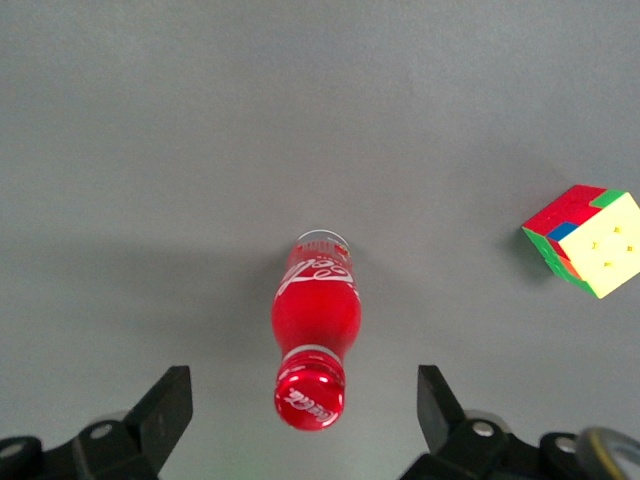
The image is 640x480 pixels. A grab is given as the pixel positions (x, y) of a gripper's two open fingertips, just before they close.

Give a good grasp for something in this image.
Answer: [[259, 360], [364, 362]]

